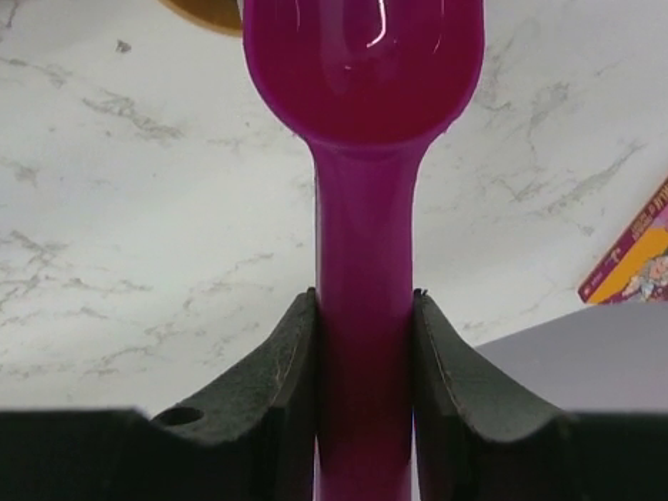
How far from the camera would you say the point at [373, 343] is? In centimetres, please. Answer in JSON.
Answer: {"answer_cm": 11.8}
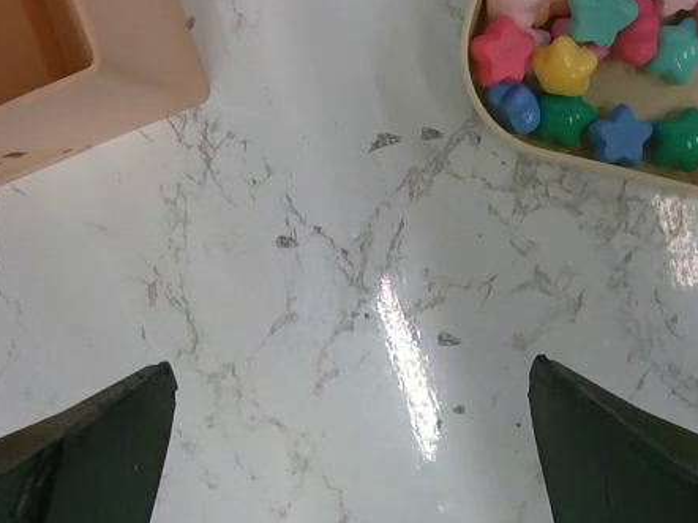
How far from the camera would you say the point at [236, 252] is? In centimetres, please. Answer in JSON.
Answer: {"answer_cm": 29.1}
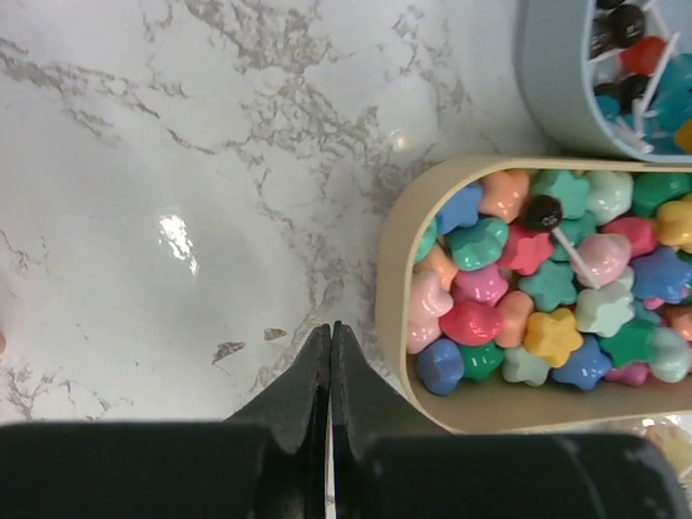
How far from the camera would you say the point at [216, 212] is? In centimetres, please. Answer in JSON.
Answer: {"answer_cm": 18.4}
